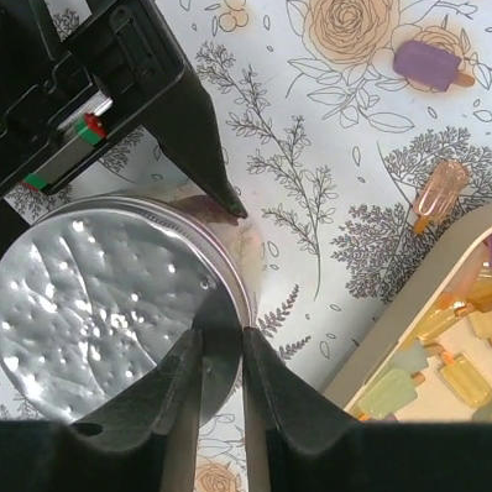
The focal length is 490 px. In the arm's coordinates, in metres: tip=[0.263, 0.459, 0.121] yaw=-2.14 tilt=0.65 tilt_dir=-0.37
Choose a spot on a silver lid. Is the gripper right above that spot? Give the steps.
Silver lid: at (104, 283)
Where the gripper would land: (222, 338)
Gap right in the image: about -0.037 m
Gap up in the image: about 0.017 m
Image right, in the arm's axes = (cos(yaw), sin(yaw)) = (cos(-2.14), sin(-2.14)) = (-0.539, -0.842)
Image up, in the arm's axes = (-sin(yaw), cos(yaw)) = (0.842, -0.539)
Move = gap right * image right + gap up * image up = -0.037 * (-0.539, -0.842) + 0.017 * (0.842, -0.539) = (0.034, 0.022) m
Goal = tip + move = (0.263, 0.459) + (0.034, 0.022) = (0.297, 0.481) m
Length of the move = sqrt(0.034^2 + 0.022^2) = 0.040 m
Lined up (within 0.02 m)? 0.040 >= 0.02, so no
